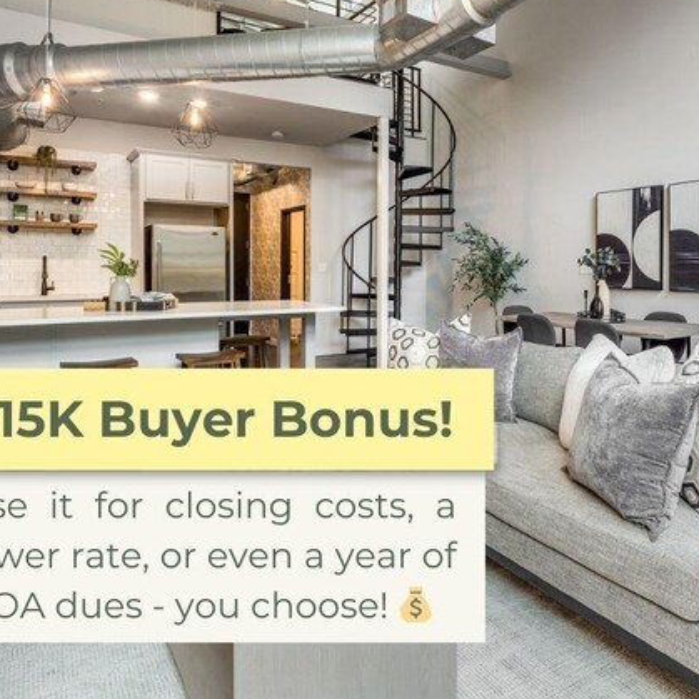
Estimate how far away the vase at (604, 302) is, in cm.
528.1
